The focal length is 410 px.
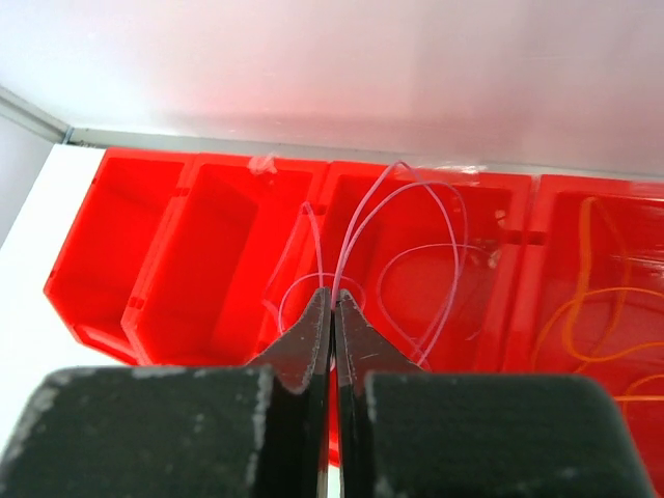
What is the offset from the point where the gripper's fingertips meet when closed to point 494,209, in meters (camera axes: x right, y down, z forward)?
(0.089, -0.041, 0.076)

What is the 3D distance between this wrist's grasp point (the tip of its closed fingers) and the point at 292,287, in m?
0.10

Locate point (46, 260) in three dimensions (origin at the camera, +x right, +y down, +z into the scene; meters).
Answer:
(-0.360, 0.011, 0.497)

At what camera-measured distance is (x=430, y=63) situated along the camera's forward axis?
233mm

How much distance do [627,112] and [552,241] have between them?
0.09 m

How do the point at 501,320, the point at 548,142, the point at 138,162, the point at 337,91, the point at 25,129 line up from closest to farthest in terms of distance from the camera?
the point at 501,320 < the point at 548,142 < the point at 337,91 < the point at 138,162 < the point at 25,129

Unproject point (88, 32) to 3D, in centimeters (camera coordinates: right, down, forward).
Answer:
(-20.1, -17.8, 32.5)

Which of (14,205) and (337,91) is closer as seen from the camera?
(337,91)

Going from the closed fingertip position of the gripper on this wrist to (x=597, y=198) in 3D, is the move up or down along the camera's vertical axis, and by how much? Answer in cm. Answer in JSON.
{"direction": "up", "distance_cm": 4.1}

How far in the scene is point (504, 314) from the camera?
188 mm

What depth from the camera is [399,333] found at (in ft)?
0.92

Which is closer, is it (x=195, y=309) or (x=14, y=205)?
(x=195, y=309)

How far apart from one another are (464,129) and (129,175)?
300 mm

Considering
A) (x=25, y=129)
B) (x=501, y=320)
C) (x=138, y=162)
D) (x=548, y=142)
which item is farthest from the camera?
(x=25, y=129)

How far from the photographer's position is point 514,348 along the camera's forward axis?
0.599 ft

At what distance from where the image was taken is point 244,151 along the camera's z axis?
1.430 feet

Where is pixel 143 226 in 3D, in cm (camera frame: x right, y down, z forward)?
(-19.5, -2.5, 40.8)

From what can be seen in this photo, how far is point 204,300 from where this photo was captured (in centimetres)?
33.4

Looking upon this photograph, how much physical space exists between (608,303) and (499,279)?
91 millimetres

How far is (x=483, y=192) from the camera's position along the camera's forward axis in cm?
21.6

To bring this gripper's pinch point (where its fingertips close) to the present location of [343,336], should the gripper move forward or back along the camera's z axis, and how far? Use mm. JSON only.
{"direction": "back", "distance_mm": 52}

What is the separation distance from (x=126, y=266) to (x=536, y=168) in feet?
1.24

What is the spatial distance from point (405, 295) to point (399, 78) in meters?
0.14

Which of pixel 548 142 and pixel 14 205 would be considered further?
pixel 14 205

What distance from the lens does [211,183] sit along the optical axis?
31.8 centimetres

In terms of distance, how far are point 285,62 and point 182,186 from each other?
0.12 metres

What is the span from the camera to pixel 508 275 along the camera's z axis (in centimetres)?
19.2
